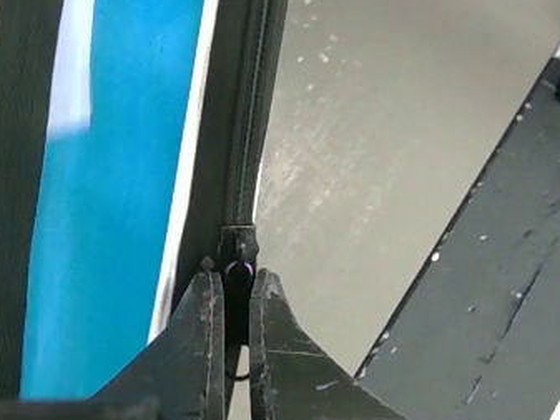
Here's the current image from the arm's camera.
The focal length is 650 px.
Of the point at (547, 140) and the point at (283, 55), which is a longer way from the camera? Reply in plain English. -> The point at (547, 140) is the more distant one.
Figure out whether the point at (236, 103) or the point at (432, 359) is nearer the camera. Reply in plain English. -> That would be the point at (236, 103).
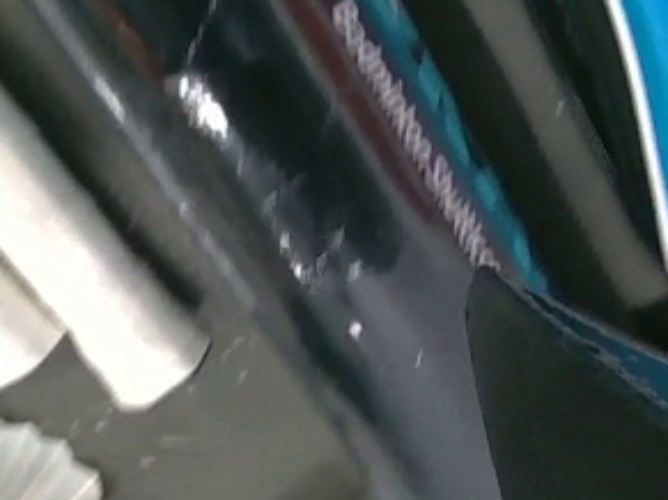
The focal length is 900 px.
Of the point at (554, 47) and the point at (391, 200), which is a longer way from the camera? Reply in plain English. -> The point at (554, 47) is the more distant one.
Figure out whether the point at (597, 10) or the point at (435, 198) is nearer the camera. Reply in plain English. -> That would be the point at (435, 198).
